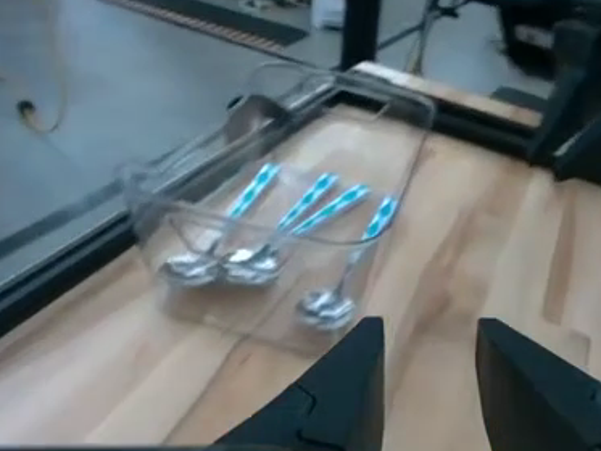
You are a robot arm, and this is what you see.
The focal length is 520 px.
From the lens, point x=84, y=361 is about 0.35 m away.
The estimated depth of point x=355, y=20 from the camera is 1.90 m.
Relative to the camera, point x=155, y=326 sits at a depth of 0.37 m.
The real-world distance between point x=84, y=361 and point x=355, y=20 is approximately 1.79 m.
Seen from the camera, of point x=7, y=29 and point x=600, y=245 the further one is point x=7, y=29.
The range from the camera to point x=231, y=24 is 3.68 m.
